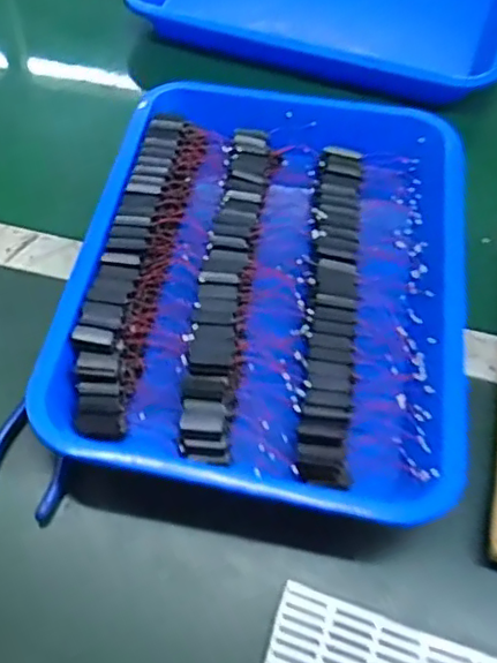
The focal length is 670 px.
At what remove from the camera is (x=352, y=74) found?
0.675 meters

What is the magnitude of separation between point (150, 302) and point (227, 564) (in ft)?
0.695

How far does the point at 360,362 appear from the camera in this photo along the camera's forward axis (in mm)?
461

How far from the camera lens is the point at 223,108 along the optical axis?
0.607m

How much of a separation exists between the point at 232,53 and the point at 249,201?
10.09 inches

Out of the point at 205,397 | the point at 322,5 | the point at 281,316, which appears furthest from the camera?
the point at 322,5

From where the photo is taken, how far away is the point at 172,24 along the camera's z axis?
2.299ft

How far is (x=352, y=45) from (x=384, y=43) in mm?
39

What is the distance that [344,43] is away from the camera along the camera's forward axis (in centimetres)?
84.9

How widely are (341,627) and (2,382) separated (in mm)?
296

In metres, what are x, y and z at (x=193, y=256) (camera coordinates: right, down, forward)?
(-0.044, -0.053, 0.500)

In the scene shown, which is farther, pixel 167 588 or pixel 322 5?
pixel 322 5

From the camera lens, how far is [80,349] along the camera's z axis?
435 millimetres

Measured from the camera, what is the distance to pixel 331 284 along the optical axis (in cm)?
49.4

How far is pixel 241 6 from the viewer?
0.853 m

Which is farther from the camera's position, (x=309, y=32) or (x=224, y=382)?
(x=309, y=32)

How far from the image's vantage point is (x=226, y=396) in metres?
0.426

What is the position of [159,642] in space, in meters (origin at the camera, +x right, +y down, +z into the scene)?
(-0.072, 0.246, 0.513)

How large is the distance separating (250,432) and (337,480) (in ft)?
0.199

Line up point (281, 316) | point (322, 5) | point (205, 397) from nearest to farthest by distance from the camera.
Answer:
point (205, 397) < point (281, 316) < point (322, 5)

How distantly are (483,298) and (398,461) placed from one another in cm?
18.2

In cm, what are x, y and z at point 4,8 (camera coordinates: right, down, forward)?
(-58.9, -76.1, 158.1)
